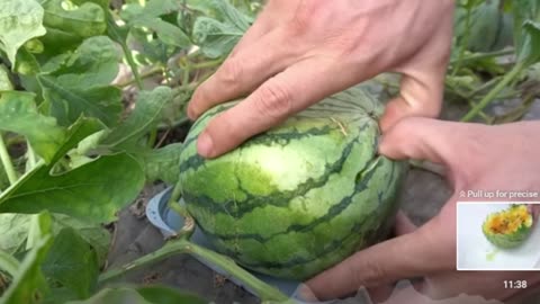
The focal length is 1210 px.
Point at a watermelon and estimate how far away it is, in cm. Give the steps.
Location: (296, 188)
Edges: (192, 215), (402, 163)
Span in pixels = sqrt((402 - 192)^2 + (215 - 163)^2) = 216 px
Physical span ≈ 14.5 cm
Depth = focal length * physical span / span in pixels = 1210 * 14.5 / 216 = 81.2 cm
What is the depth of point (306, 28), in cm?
81.6
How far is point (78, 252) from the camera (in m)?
0.723
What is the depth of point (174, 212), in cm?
90.7
